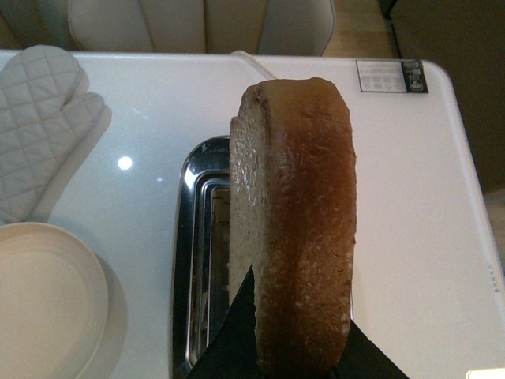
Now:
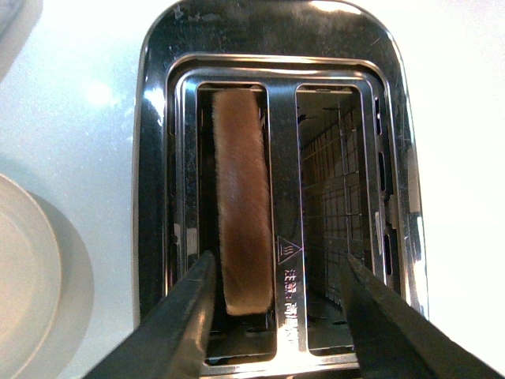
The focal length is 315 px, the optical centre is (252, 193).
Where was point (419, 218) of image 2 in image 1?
hidden
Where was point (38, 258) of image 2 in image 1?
[90, 299]
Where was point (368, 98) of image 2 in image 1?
hidden
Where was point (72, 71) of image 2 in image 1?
[126, 163]
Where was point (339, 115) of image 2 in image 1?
hidden
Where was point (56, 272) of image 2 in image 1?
[102, 310]
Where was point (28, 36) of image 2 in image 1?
[99, 140]
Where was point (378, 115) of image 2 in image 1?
hidden
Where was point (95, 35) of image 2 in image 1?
[144, 138]
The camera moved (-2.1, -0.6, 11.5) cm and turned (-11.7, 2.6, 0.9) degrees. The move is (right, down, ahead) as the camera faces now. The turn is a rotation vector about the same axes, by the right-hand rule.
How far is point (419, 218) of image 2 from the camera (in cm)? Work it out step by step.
Match in image 1: hidden, so can't triangulate
Estimated depth: about 17.2 cm
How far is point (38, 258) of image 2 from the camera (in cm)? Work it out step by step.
Match in image 1: (90, 299)
Lens distortion: small
With the camera's turn undone = (90, 299) rotated by (11.7, -2.6, -0.9) degrees = (81, 235)
Shift in x = 81 - 38 = 43 px
Pixels from centre = 81 - 252 = -171 px
Depth = (focal length * move right - pixels from centre * move ahead) / shift = (315 * (-2.1) - (-171) * 11.5) / 43 = (-661.5 - (-1966.5)) / 43 = 1305 / 43 = 30.3 cm
